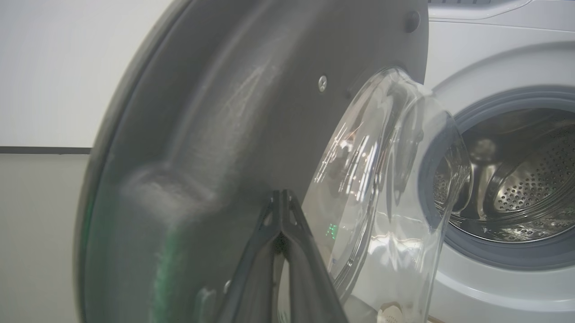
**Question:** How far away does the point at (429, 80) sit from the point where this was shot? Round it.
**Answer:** Looks like 0.37 metres.

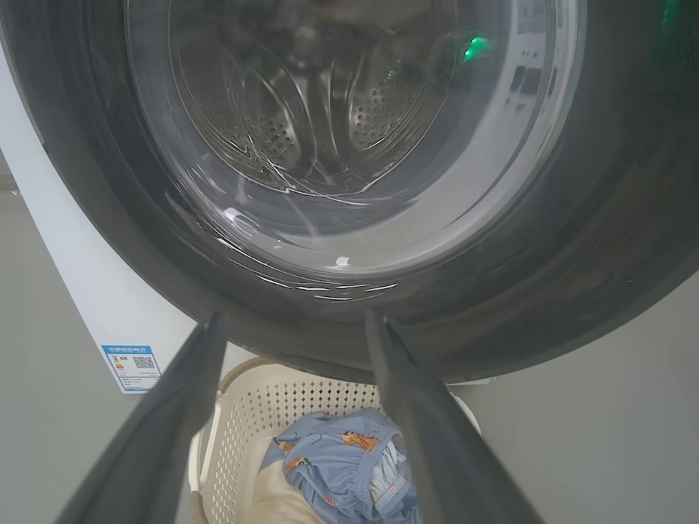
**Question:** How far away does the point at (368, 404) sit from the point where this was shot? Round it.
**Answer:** Looks like 0.50 metres.

